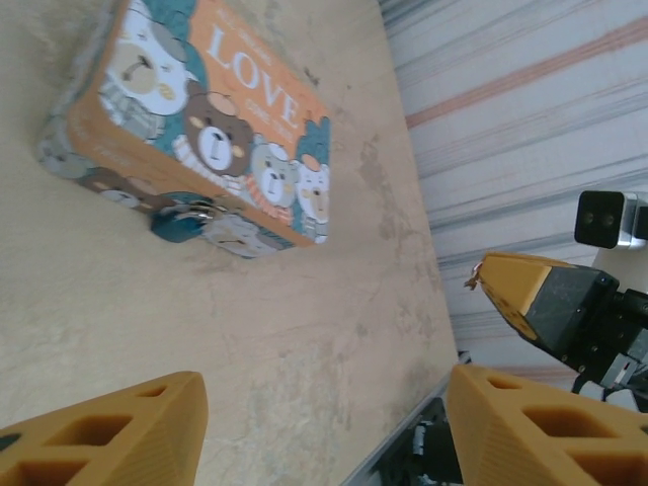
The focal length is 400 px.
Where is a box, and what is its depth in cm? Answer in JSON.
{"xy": [178, 111], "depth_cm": 20.4}
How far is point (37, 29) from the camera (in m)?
0.226
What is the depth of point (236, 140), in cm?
23.6
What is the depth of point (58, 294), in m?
0.205
